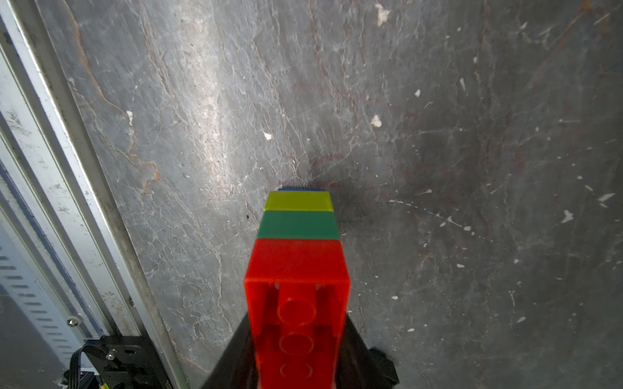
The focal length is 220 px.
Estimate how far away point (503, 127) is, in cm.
13.8
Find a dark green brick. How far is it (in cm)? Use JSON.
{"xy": [284, 224], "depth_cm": 8.4}
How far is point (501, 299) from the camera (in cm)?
20.2
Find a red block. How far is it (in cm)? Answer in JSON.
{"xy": [297, 281], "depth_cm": 6.2}
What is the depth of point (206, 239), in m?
0.18
